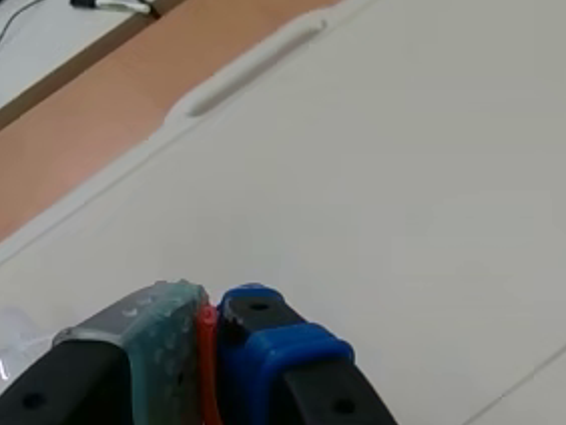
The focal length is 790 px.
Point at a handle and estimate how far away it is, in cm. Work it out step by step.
Position in the image: (265, 55)
Edge pixels: (166, 124), (325, 15)
Span in pixels = √((325 - 166)² + (124 - 15)²) = 193 px
Real span ≈ 12.3 cm
Depth = focal length × real span / span in pixels = 790 × 12.3 / 193 = 50.3 cm
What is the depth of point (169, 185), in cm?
45.4
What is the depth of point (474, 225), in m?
0.372
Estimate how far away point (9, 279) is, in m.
0.456
